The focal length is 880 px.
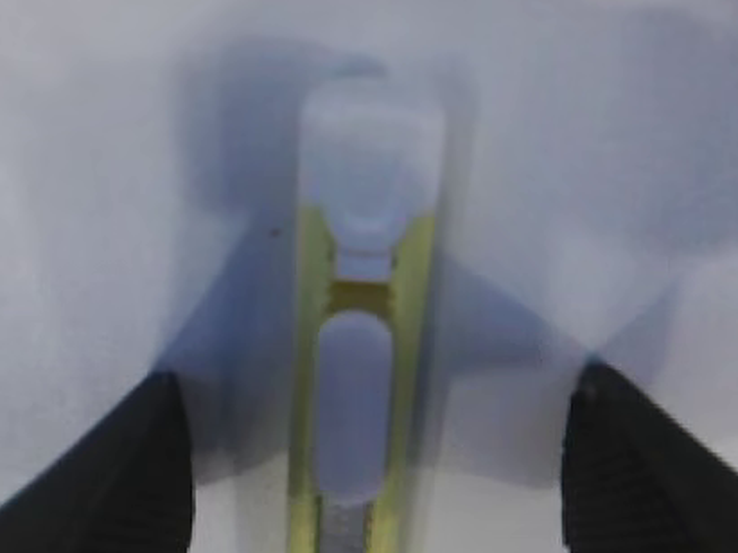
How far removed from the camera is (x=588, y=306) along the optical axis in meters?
0.110

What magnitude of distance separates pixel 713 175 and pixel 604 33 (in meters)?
0.022

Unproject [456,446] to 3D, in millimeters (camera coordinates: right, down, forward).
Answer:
(12, 23, 122)

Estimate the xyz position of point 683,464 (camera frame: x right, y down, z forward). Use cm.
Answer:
(3.2, 1.9, 9.2)

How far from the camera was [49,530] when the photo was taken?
0.269 feet

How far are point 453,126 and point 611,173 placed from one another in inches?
0.76

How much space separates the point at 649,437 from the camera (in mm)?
97

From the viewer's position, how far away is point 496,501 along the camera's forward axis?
5.00 inches

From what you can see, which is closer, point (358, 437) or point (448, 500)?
point (358, 437)

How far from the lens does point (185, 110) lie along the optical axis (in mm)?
99

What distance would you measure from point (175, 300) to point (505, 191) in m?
0.043

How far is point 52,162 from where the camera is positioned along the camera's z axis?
10.2 centimetres

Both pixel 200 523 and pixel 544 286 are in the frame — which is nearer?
pixel 544 286

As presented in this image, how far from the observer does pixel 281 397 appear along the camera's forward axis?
0.119 metres

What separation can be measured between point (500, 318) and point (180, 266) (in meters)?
0.040

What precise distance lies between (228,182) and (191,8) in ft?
0.067

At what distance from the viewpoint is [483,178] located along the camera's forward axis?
0.102 m

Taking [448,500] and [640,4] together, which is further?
[448,500]

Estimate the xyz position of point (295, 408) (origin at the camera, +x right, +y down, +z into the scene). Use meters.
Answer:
(-0.009, 0.016, 0.108)

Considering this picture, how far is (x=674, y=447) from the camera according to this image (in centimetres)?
9.5

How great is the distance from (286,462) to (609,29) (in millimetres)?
71
